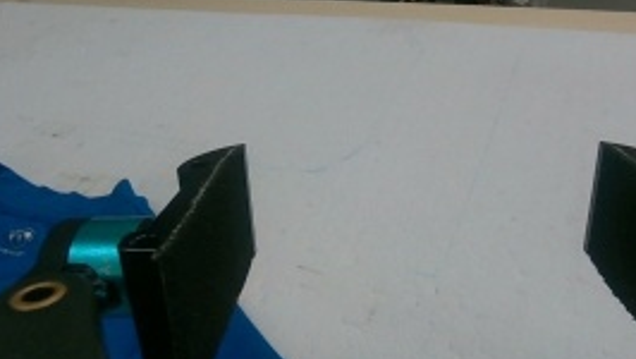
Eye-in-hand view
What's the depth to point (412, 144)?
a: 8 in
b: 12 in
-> b
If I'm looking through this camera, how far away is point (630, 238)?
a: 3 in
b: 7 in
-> a
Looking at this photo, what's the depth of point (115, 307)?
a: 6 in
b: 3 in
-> b
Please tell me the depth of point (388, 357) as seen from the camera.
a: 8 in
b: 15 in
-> a
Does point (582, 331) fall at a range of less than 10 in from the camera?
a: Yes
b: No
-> a
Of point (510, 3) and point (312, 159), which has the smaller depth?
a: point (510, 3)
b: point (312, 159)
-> b
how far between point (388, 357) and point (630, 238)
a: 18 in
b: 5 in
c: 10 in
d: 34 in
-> b
